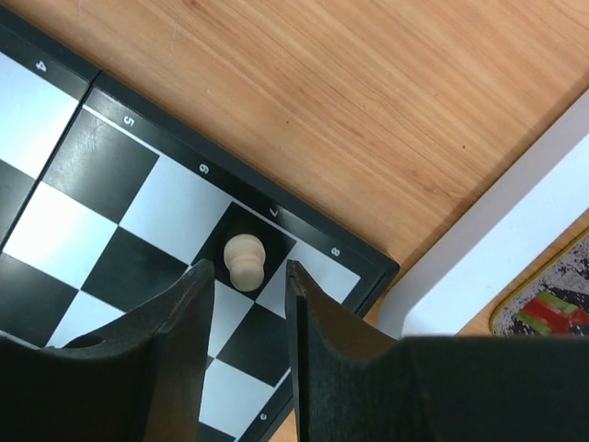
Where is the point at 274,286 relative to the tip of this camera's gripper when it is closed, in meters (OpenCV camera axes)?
(0.009, 0.009, 0.018)

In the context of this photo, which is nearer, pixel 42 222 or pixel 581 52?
pixel 42 222

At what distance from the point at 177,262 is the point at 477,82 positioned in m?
0.148

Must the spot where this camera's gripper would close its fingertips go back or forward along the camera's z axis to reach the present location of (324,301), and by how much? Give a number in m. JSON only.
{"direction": "back", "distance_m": 0.047}

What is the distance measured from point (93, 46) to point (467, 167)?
16.5cm

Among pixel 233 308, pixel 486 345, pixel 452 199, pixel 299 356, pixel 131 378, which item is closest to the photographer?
pixel 486 345

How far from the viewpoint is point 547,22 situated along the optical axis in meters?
0.173

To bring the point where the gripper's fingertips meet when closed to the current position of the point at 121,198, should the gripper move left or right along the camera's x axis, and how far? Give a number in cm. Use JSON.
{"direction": "left", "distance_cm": 4.8}

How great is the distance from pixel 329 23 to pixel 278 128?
45 millimetres

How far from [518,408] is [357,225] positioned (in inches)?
6.01

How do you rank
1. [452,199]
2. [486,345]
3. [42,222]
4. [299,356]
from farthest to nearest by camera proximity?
[452,199] → [42,222] → [299,356] → [486,345]

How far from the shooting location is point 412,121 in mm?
174

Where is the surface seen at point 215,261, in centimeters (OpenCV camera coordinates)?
(-3.2, 1.6, 15.8)

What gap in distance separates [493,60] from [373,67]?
5.3 centimetres

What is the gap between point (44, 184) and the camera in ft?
0.452

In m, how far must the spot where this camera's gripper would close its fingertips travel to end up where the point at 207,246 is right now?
0.021

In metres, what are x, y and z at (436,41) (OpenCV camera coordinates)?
(0.058, -0.074, 0.167)

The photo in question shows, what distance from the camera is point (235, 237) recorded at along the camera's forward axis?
0.155 metres

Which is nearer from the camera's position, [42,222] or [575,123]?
[42,222]

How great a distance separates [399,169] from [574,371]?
15.2 centimetres

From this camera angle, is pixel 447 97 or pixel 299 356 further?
pixel 447 97

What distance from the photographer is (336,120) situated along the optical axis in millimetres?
168

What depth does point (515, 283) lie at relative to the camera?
20.7 centimetres

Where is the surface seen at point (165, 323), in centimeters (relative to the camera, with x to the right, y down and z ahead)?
(-2.8, 2.2, 8.3)

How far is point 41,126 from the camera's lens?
133mm

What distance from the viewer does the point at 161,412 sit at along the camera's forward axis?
0.072 meters

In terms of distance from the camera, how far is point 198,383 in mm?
111
